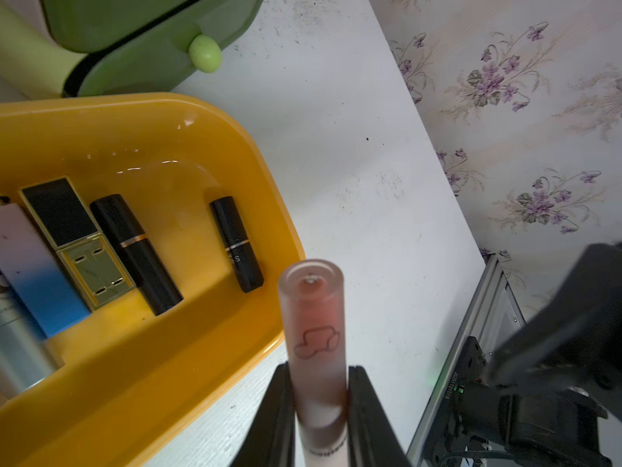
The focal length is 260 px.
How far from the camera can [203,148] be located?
0.207 m

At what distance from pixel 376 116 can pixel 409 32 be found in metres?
0.224

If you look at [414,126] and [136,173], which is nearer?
[136,173]

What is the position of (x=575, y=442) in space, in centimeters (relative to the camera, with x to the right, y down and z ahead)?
(28.7, 21.2, 26.3)

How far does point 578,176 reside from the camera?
1.331ft

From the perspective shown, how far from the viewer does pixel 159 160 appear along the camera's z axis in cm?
20.9

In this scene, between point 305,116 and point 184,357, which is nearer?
point 184,357

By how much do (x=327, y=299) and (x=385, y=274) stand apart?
29.4 cm

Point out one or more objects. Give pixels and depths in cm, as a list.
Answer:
- frosted pink lipstick (314,323): 6.9 cm

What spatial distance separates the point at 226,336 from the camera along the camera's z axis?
8.03 inches

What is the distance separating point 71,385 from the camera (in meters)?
0.169

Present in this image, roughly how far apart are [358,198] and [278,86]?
0.156 m

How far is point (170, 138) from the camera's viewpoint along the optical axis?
194 mm

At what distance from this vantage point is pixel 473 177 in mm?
518

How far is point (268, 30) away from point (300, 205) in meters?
0.196

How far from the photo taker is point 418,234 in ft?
1.324

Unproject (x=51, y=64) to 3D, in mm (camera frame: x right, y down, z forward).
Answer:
(-125, -77, 136)

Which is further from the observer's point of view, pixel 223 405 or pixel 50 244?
pixel 223 405
